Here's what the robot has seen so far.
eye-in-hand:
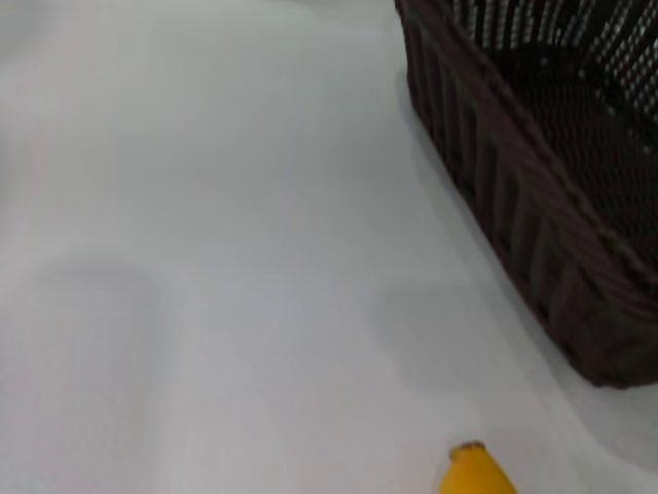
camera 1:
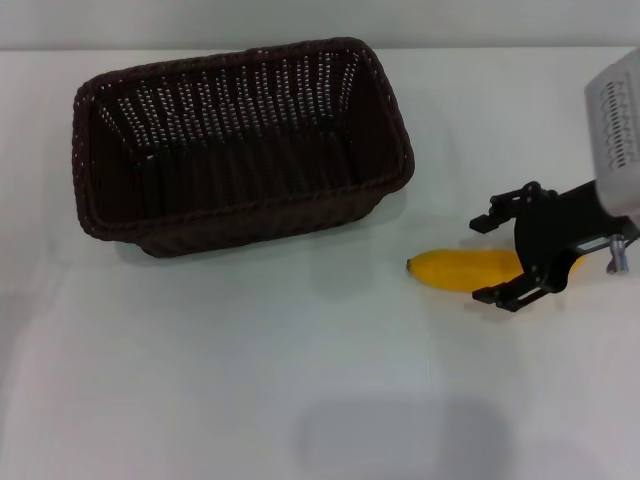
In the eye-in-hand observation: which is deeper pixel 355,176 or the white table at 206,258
pixel 355,176
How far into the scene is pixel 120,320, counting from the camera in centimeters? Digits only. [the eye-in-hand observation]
31.2
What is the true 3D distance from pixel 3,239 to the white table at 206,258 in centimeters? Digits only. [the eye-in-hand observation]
10.6
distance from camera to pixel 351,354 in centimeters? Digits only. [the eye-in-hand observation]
31.6
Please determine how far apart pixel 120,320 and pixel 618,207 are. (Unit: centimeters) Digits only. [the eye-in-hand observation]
29.8
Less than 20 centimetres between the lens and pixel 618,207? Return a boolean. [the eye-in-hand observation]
false
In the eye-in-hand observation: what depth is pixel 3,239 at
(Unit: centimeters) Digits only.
33.1
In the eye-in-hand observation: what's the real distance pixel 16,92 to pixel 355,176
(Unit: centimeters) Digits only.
22.0
